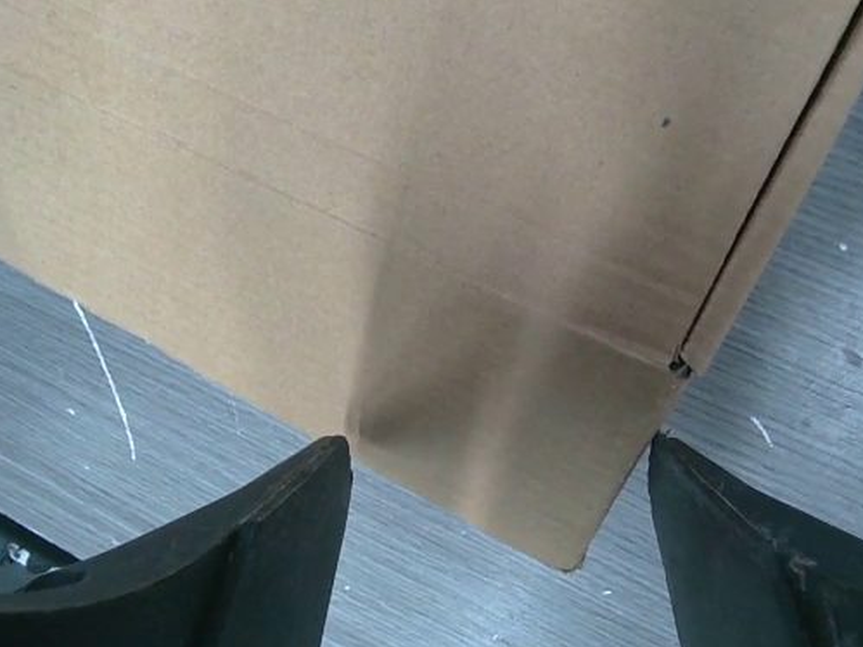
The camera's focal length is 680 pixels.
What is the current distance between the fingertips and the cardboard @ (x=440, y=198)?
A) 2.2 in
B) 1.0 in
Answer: A) 2.2 in
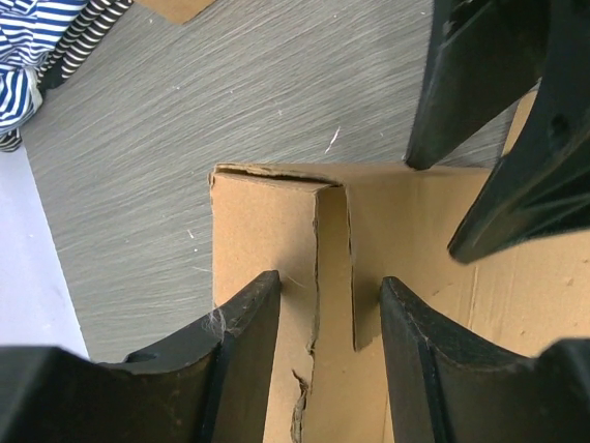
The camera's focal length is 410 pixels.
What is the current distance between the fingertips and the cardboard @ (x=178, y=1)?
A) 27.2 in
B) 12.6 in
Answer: B) 12.6 in
